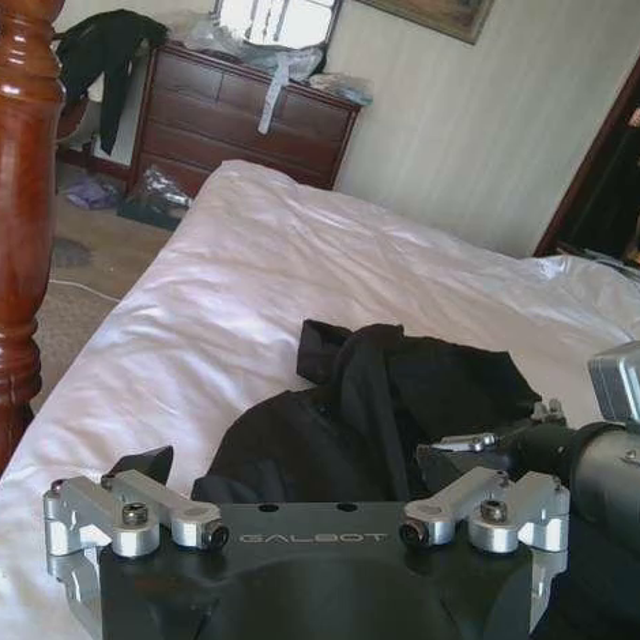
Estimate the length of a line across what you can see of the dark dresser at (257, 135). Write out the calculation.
Physical size ≈ 113.2 cm
Endpoints: (142, 111), (343, 153)
Size in the image = sqrt((343 - 142)^2 + (153 - 111)^2) = 205 px
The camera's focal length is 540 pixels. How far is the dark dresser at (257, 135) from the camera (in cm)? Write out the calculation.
Depth = focal length * physical size / size in the image = 540 * 113.2 / 205 = 298.2 cm
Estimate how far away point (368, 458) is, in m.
0.431
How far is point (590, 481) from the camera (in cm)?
33.2
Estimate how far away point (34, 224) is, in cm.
62.9
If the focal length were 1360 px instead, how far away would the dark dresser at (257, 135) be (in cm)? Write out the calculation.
Depth = focal length * physical size / size in the image = 1360 * 113.2 / 205 = 751.0 cm
